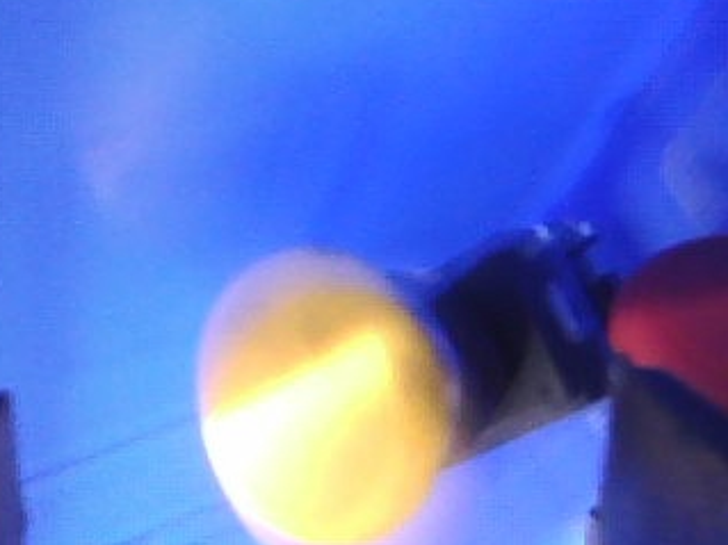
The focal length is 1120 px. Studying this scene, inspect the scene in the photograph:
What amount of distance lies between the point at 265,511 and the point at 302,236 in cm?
5.1

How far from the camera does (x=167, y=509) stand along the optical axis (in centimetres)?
25.8

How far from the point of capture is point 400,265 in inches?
7.80

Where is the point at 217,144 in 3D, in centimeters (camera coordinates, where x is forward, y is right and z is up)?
(13.7, -1.8, 1.6)

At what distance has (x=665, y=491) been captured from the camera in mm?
104

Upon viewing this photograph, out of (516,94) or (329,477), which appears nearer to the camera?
(329,477)

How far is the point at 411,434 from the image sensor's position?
0.433ft

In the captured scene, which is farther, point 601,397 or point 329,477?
point 601,397

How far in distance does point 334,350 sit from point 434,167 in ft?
0.16

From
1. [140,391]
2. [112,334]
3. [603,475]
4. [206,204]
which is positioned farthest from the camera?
[140,391]

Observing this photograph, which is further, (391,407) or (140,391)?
(140,391)

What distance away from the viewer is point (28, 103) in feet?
0.37

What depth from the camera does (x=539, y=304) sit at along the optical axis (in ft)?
0.51

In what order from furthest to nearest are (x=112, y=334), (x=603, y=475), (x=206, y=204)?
(x=112, y=334) > (x=206, y=204) > (x=603, y=475)

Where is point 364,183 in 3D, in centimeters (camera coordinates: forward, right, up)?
(16.4, 0.0, 1.3)

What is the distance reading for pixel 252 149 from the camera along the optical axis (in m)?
0.14

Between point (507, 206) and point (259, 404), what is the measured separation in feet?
0.26

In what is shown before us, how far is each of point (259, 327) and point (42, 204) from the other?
30 mm

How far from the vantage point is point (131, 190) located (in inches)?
5.40

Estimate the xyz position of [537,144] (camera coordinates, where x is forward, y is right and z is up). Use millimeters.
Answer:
(180, 27, 20)

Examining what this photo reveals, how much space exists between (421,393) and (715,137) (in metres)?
0.07

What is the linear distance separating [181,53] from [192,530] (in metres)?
0.19

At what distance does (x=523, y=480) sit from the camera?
0.26 meters
